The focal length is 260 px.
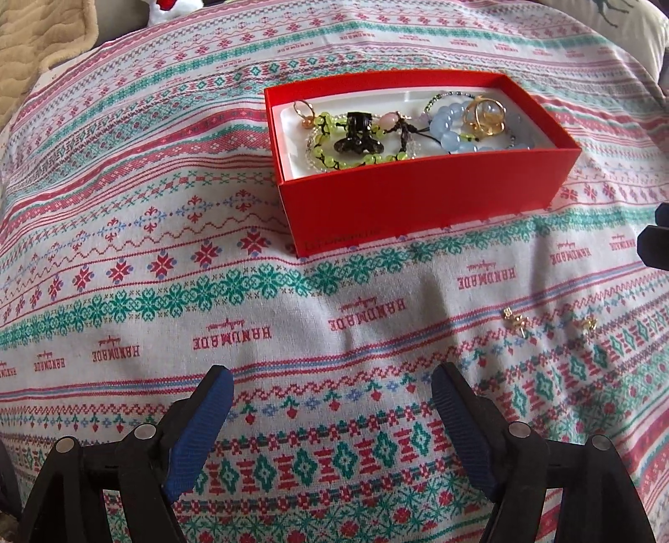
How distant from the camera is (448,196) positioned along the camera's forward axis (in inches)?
5.90

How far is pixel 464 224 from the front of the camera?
172 mm

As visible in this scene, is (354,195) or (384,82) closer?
(354,195)

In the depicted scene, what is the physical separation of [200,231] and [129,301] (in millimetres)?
60

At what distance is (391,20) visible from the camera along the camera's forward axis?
285 mm

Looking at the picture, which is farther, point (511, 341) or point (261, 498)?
point (511, 341)

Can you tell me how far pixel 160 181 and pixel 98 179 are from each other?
8.3cm

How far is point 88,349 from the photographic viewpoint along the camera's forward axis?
0.135 metres

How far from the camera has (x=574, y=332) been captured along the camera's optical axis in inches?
5.55

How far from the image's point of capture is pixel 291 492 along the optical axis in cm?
11.1

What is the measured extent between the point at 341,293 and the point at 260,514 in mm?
119

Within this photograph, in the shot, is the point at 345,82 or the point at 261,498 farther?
the point at 345,82

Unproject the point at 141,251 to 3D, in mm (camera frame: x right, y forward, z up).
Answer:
(-118, 160, 18)

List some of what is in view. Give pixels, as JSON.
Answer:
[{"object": "green bead bracelet", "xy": [335, 125]}]

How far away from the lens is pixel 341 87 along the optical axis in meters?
0.171

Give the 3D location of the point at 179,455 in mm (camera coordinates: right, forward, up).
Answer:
(-41, 63, -46)

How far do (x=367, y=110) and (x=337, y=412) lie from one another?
0.174 metres

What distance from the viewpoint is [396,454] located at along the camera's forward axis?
0.120 m
